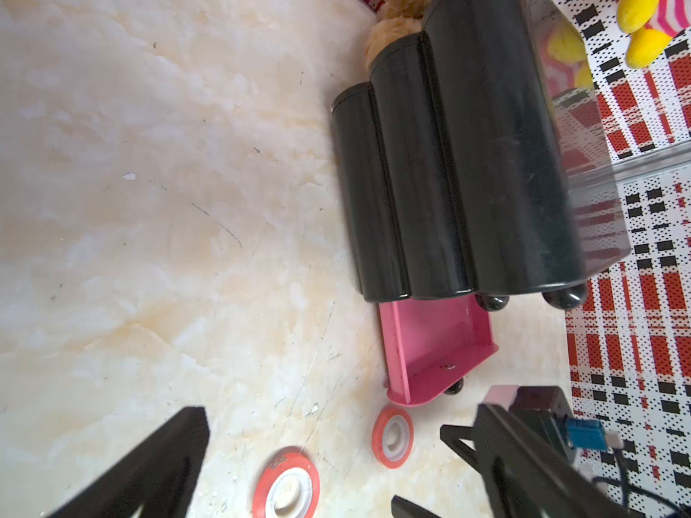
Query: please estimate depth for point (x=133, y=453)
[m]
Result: approx. 0.071 metres
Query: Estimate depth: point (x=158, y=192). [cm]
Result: approx. 20.5 centimetres
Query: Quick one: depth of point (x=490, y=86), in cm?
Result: approx. 17.9 centimetres
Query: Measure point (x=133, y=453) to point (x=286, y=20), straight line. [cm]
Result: approx. 36.0 centimetres
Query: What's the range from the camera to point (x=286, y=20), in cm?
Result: approx. 29.9 centimetres
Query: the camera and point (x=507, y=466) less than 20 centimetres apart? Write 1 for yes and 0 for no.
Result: 1
